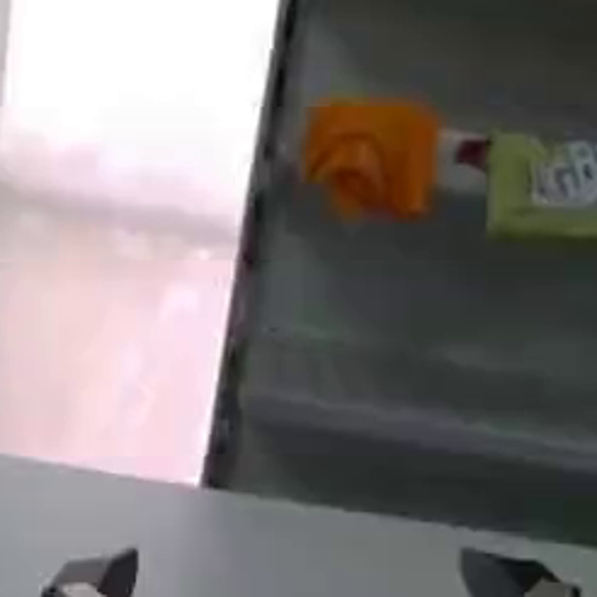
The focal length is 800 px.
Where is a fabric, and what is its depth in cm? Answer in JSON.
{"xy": [367, 154], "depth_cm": 107.8}
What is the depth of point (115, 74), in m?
1.638
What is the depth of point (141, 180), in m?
1.675
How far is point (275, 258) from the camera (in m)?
1.503
